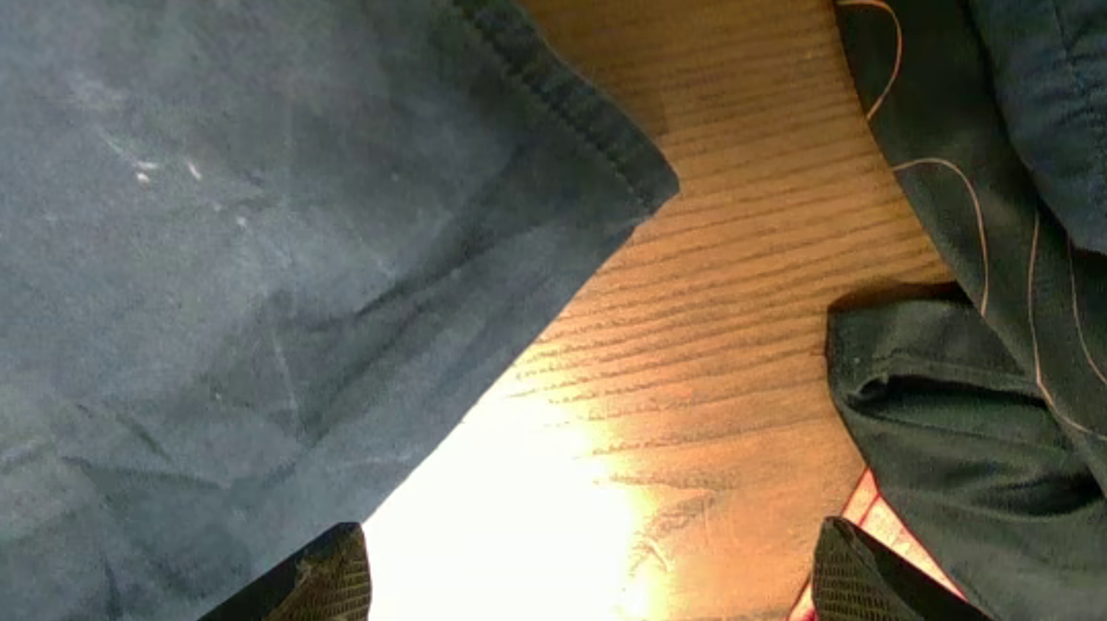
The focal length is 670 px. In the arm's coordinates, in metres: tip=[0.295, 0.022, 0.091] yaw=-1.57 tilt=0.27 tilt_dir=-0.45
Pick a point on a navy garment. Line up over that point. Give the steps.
Navy garment: at (293, 186)
Going straight down, the gripper lands at: (546, 381)
Offset right in the picture ≈ -0.067 m
Offset up in the picture ≈ 0.056 m
Picture right, in the arm's axes = (cos(yaw), sin(yaw)) = (cos(-1.57), sin(-1.57)) = (0.001, -1.000)
Picture up, in the arm's axes = (-sin(yaw), cos(yaw)) = (1.000, 0.001)
Move = offset right * picture right + offset up * picture up = -0.067 * (0.001, -1.000) + 0.056 * (1.000, 0.001) = (0.056, 0.067) m
Target = tip + move = (0.295, 0.022) + (0.056, 0.067) = (0.351, 0.089) m
Length of the move = sqrt(0.056^2 + 0.067^2) = 0.087 m
Lined up before the move (within 0.02 m)? 0.087 >= 0.02, so no
